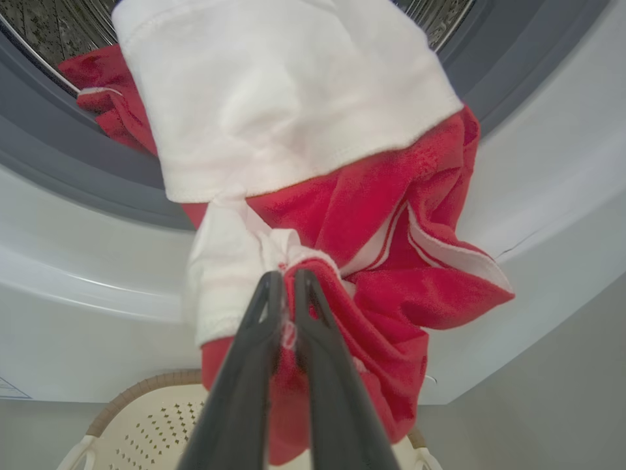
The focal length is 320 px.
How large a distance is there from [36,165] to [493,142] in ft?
0.792

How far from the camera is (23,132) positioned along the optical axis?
0.153 meters

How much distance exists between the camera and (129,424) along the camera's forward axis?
0.259 meters

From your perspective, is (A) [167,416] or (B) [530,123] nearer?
(B) [530,123]

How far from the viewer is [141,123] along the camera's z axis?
0.201 meters

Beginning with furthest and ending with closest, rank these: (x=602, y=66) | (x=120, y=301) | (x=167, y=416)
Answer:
(x=167, y=416) > (x=120, y=301) > (x=602, y=66)

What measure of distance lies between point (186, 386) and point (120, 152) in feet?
0.652

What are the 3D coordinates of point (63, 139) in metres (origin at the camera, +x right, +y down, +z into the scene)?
(-0.145, -0.056, 0.174)

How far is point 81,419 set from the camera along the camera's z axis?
31.8 cm

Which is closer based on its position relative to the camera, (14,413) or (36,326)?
(36,326)

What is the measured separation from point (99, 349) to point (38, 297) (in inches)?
2.98

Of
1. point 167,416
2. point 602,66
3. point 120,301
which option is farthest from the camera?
point 167,416

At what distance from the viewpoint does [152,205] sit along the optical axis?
184 millimetres

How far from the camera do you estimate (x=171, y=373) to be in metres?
0.264

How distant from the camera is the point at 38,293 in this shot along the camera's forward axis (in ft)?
0.613

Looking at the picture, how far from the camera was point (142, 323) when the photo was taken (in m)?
0.207

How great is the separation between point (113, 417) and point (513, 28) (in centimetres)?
36.8

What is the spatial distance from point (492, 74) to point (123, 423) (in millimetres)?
357

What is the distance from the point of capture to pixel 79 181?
171 millimetres

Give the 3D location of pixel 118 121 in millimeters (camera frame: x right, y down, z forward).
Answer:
(-130, -76, 205)

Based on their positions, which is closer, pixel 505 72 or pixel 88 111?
pixel 505 72

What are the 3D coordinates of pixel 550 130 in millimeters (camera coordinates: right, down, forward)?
(116, -51, 164)

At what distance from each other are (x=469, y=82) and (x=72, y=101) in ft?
0.797
